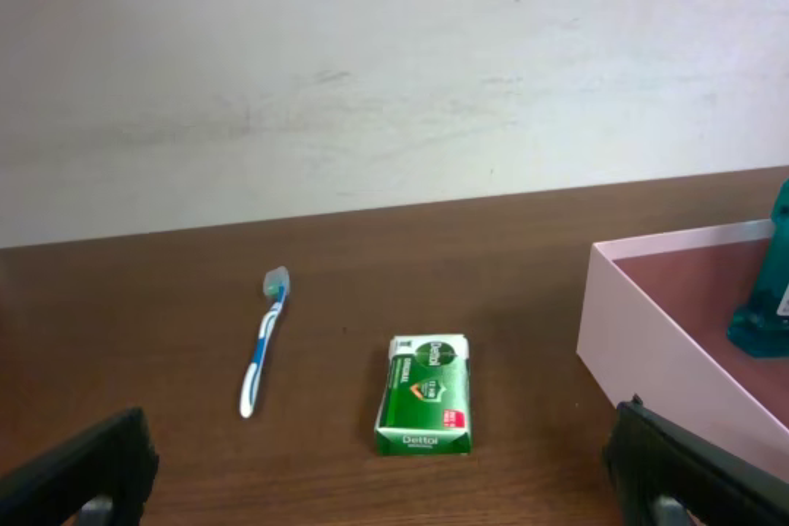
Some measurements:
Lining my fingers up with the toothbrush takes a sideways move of 10.5 centimeters to the left.
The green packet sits 19.5 centimeters from the gripper's fingertips.
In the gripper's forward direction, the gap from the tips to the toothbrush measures 33.5 centimeters.
